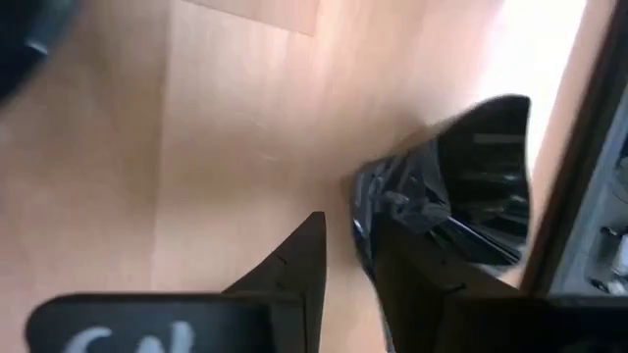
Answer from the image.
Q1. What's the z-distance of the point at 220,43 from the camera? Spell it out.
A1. Four inches

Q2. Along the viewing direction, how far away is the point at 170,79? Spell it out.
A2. Four inches

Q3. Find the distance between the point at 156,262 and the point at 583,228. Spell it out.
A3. Ten inches

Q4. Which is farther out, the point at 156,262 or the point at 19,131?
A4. The point at 156,262

